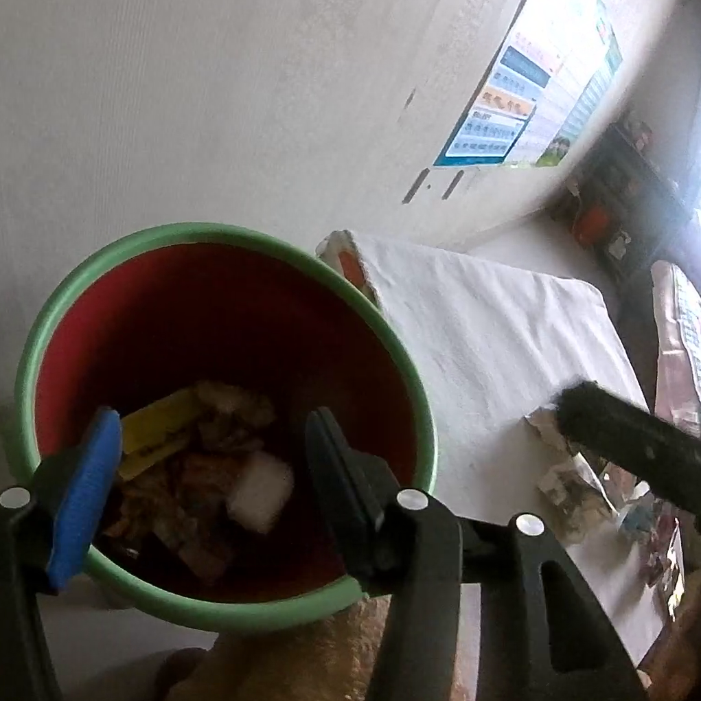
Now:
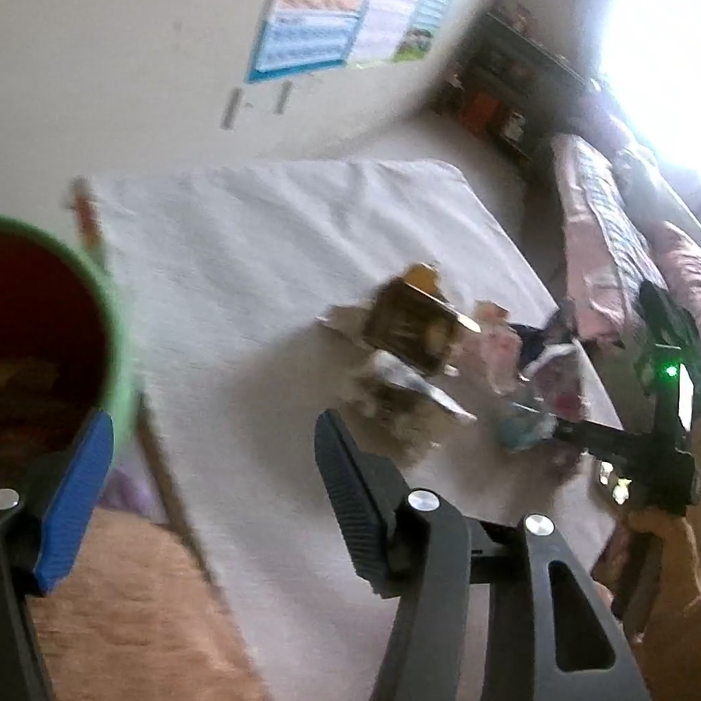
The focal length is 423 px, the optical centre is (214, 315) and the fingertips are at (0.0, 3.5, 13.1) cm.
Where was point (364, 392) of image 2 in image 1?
[559, 484]
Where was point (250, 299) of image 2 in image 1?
[485, 391]
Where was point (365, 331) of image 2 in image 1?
[564, 434]
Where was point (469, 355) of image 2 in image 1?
[614, 465]
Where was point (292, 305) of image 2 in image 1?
[510, 402]
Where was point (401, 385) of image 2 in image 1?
[586, 481]
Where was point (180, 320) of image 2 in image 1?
[442, 400]
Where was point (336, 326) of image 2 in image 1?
[538, 426]
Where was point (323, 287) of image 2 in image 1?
[526, 389]
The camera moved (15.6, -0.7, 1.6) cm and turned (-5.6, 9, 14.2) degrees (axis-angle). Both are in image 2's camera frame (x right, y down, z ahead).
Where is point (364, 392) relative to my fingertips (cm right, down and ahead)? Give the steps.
Same point in image 1: (559, 484)
Lens distortion: too large to triangulate
Depth by eye ≈ 26.0 cm
Right of the camera ≈ 9.7 cm
Down from the camera ≈ 5.0 cm
Offset = (right, down, depth) - fingertips = (9.7, 5.0, 26.0) - (0.0, 3.5, 13.1) = (9.7, 1.5, 12.9) cm
Between the fingers? no
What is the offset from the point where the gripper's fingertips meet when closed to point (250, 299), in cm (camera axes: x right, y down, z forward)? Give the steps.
Same point in image 1: (485, 391)
Lens distortion: too large to triangulate
Depth by eye ≈ 31.7 cm
Right of the camera = (x - centre x) · depth / focal length = (250 - 214) · 31.7 / 423 = 2.7 cm
Down from the camera = (y - centre y) · depth / focal length = (299 - 315) · 31.7 / 423 = -1.2 cm
Offset = (right, down, depth) - fingertips = (2.7, -1.2, 31.7) - (0.0, 3.5, 13.1) = (2.7, -4.7, 18.6) cm
Between the fingers? no
